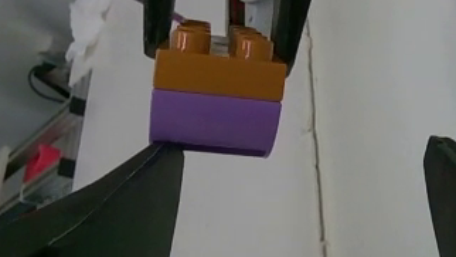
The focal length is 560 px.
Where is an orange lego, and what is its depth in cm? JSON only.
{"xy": [234, 66], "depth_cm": 13.4}
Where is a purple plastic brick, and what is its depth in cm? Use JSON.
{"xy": [206, 122], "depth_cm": 13.8}
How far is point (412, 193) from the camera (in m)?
0.394
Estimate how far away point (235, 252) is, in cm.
50.6
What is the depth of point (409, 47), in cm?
44.3
